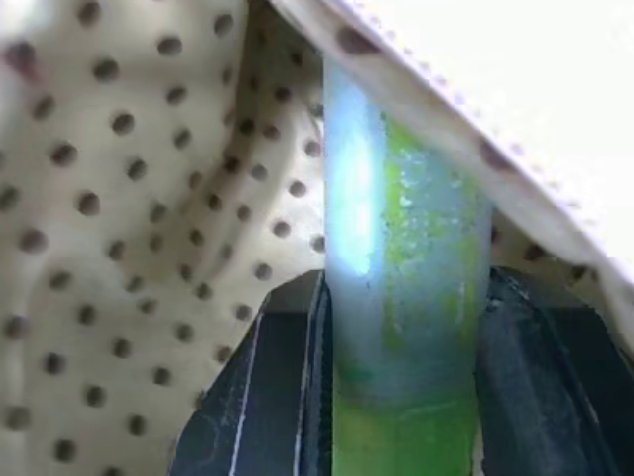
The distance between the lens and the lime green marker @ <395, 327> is eighty-seven millimetres.
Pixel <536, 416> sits sixty-three millimetres from the camera.
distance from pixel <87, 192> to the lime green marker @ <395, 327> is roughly fifty-one millimetres
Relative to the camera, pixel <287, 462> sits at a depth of sixty-one millimetres.
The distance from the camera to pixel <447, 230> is eighty-three millimetres.
